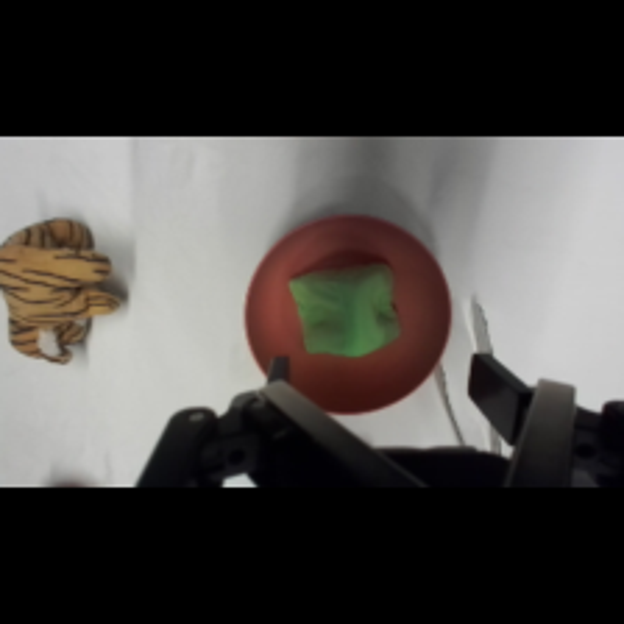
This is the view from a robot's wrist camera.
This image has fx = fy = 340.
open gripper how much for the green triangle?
9.4 centimeters.
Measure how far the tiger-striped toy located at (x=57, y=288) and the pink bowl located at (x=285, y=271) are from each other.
19.3 centimeters.
